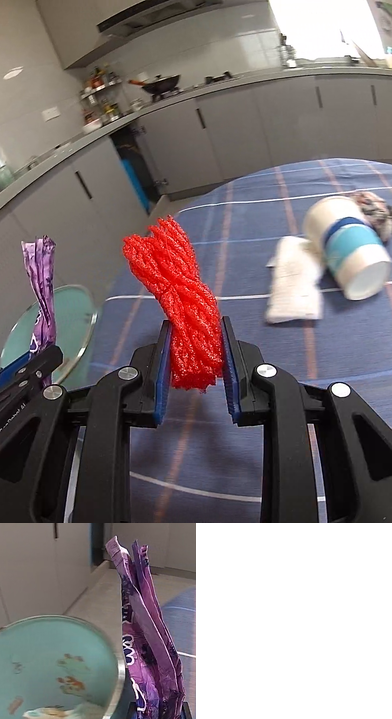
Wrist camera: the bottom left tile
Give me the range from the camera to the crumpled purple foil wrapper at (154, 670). around 12 centimeters
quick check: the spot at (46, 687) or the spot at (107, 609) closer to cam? the spot at (46, 687)
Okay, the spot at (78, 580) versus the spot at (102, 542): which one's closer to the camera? the spot at (78, 580)
